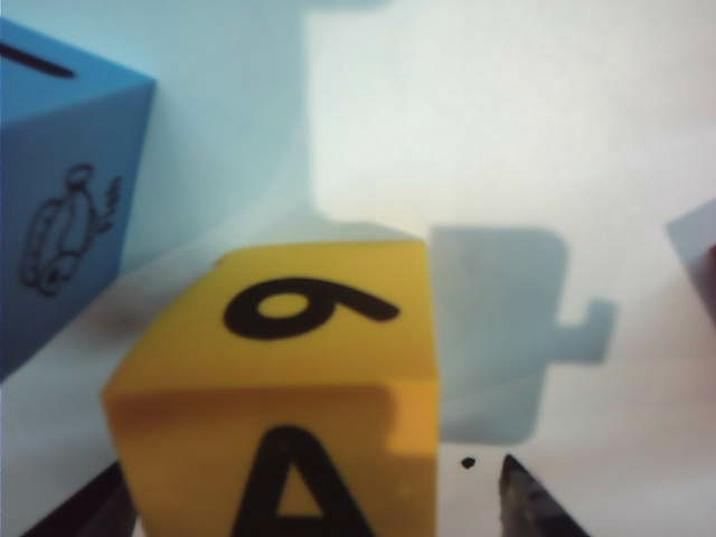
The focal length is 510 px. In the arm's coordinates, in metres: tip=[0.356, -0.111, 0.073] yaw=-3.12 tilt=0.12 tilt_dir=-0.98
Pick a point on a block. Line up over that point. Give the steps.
Block: at (272, 407)
Where the gripper would land: (317, 473)
Gap right in the picture ≈ -0.004 m
Gap up in the picture ≈ 0.024 m
Picture right, in the arm's axes = (cos(yaw), sin(yaw)) = (cos(-3.12), sin(-3.12)) = (-1.000, -0.022)
Picture up, in the arm's axes = (-sin(yaw), cos(yaw)) = (0.022, -1.000)
Move = gap right * picture right + gap up * picture up = -0.004 * (-1.000, -0.022) + 0.024 * (0.022, -1.000) = (0.005, -0.024) m
New position = tip + move = (0.356, -0.111) + (0.005, -0.024) = (0.361, -0.135) m
Length of the move = sqrt(0.005^2 + (-0.024)^2) = 0.025 m
Lined up before moving (within 0.02 m)? 0.025 >= 0.02, so no
